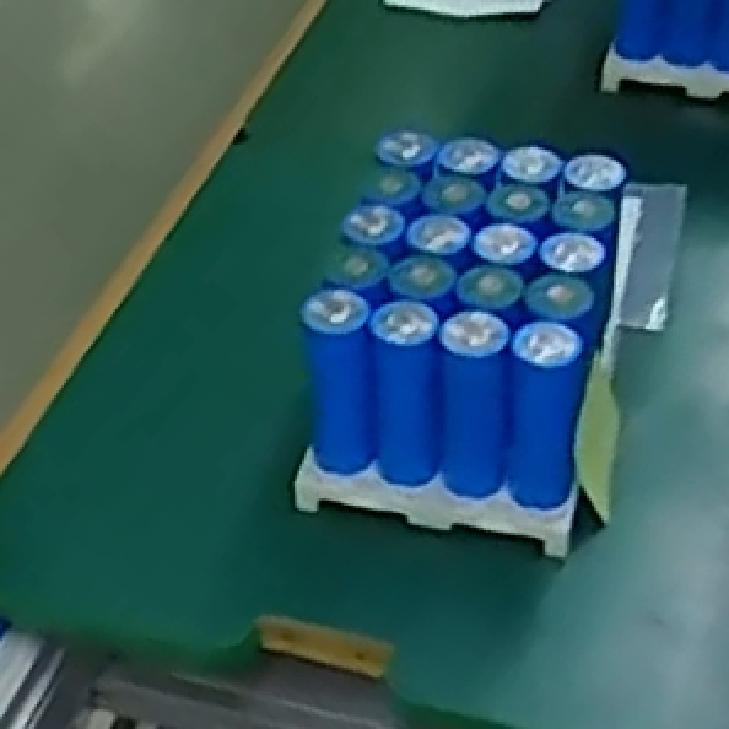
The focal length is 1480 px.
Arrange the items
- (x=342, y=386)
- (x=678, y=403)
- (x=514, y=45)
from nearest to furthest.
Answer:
(x=342, y=386)
(x=678, y=403)
(x=514, y=45)

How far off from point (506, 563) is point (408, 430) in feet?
0.348

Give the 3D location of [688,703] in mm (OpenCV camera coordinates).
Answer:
(188, 197, 859)

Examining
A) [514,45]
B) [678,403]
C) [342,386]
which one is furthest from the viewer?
[514,45]

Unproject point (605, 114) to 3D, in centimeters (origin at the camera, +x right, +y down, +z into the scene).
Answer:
(22.3, -23.2, 135.9)

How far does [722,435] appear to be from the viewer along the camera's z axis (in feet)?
3.436

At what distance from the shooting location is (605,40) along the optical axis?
51.57 inches

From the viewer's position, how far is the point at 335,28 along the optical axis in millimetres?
1434

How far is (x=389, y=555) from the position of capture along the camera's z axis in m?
0.943

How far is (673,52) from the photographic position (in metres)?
1.270

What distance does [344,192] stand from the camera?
1303 millimetres

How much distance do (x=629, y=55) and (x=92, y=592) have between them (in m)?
0.682

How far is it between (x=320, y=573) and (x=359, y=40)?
671mm

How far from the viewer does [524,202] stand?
3.128 feet

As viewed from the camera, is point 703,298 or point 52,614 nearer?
point 52,614

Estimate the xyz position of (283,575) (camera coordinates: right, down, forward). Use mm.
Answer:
(-51, 134, 940)

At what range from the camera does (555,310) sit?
2.880 feet

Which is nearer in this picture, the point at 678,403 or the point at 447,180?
the point at 447,180

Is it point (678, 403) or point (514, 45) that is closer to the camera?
point (678, 403)

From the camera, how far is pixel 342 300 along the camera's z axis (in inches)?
35.03

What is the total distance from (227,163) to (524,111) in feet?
0.984

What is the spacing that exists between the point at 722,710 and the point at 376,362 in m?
0.285

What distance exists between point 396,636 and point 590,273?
252 mm
